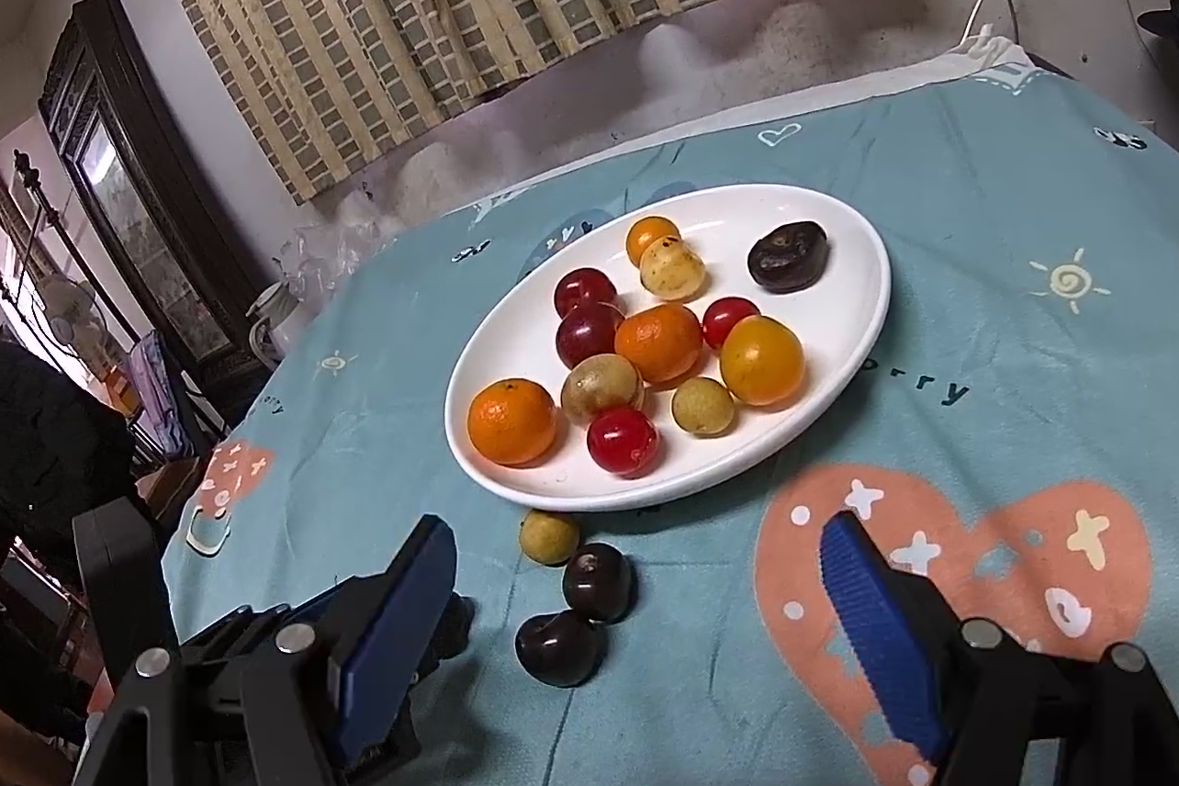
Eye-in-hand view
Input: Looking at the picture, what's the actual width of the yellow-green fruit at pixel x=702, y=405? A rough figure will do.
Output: Approximately 28 mm.
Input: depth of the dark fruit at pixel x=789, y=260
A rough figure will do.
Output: It's about 294 mm away.
